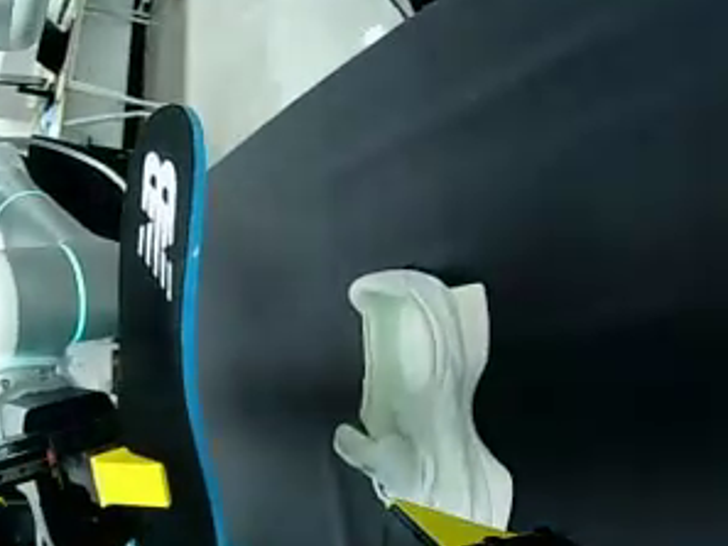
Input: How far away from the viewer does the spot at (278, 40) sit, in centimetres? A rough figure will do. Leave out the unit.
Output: 219
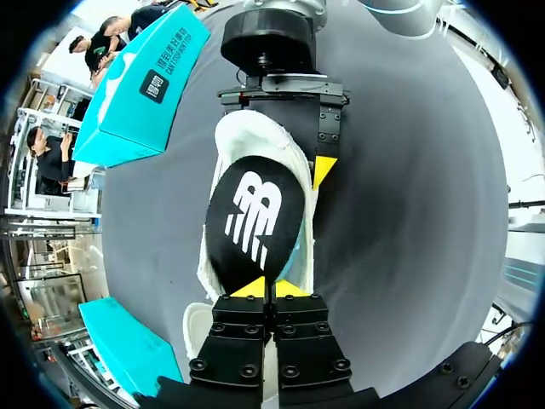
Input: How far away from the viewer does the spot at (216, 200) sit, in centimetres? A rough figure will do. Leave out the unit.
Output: 12
